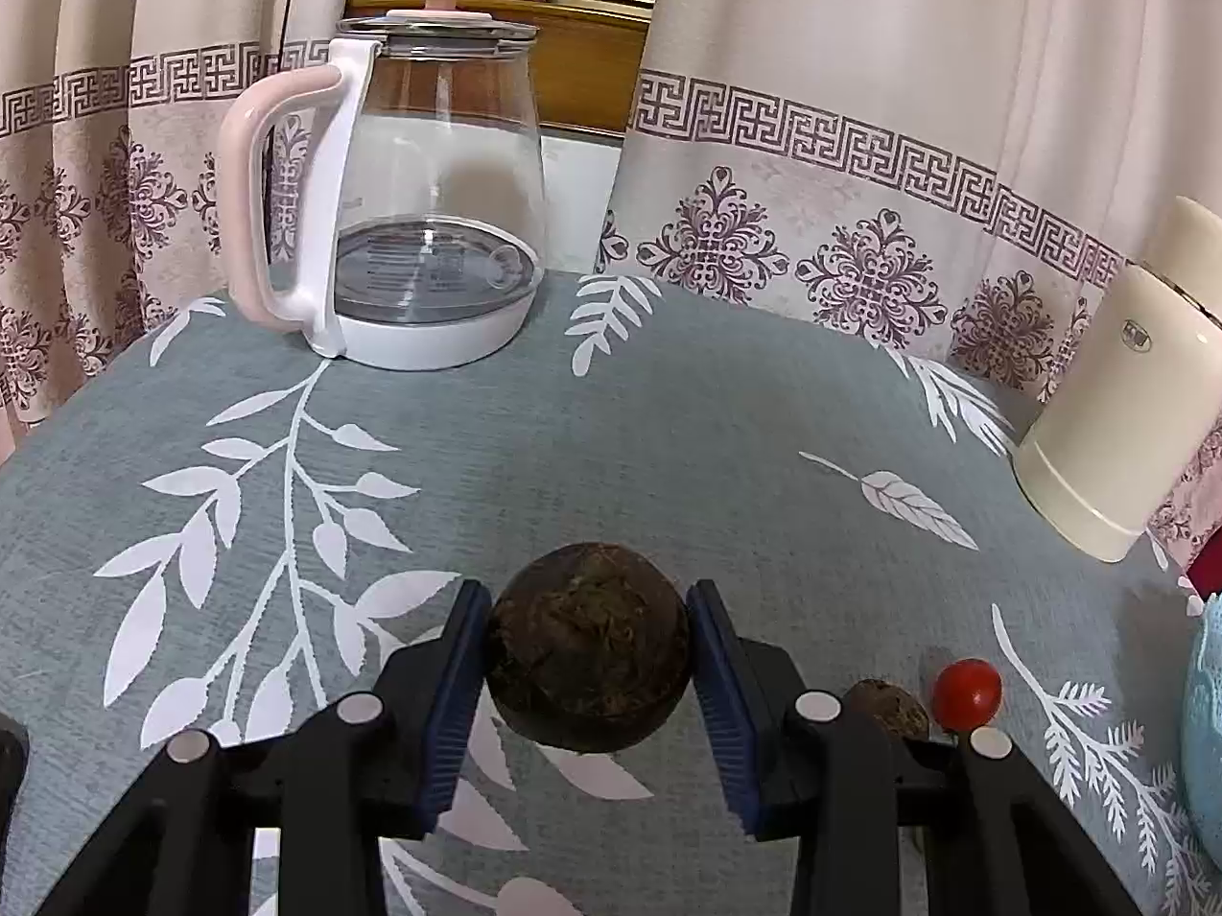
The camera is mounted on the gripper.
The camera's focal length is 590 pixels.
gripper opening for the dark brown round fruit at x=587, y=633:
3.8 centimeters
